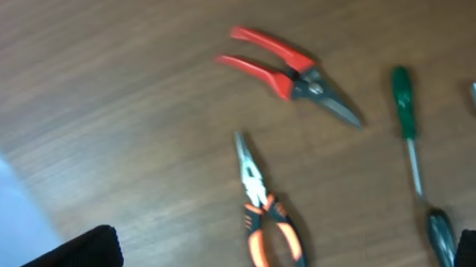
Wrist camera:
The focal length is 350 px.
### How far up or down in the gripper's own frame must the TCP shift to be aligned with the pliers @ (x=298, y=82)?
Down 1.8 in

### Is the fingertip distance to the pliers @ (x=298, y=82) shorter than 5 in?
No

